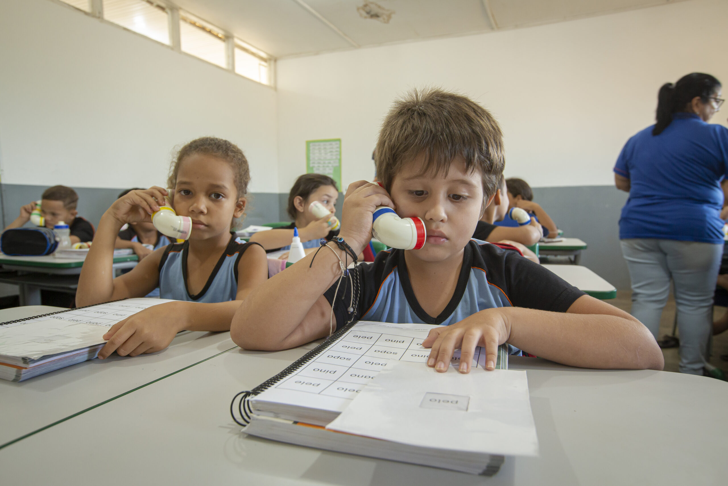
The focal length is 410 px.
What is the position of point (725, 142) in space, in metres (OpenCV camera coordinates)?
(1.73, -0.48, 1.95)

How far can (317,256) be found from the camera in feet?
2.58

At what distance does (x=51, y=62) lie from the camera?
3.23 meters

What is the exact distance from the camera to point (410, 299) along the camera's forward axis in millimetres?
912

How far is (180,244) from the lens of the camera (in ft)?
4.59

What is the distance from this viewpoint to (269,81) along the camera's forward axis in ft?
19.3

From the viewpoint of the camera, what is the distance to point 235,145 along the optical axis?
145cm

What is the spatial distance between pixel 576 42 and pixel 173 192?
4.78 meters

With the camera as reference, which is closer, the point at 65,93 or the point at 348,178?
the point at 65,93

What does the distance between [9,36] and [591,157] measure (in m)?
5.34

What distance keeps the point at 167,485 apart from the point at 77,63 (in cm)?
413

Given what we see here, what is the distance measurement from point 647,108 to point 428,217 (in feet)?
15.4

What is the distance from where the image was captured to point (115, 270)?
8.63 feet

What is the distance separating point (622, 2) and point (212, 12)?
4268 millimetres

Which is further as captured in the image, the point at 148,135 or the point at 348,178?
the point at 348,178

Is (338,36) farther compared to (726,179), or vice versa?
(338,36)

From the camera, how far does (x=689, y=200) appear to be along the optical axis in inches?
81.1

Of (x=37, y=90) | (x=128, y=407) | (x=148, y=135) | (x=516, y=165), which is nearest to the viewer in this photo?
(x=128, y=407)

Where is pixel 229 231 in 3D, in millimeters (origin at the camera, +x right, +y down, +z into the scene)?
(-465, -39, 1415)

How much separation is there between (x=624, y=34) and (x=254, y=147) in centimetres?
451

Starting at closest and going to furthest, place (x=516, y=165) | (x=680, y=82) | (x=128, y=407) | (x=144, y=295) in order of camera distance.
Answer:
(x=128, y=407)
(x=144, y=295)
(x=680, y=82)
(x=516, y=165)

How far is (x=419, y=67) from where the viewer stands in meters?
5.16

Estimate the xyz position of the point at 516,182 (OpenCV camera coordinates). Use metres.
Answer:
(1.33, -0.53, 3.57)
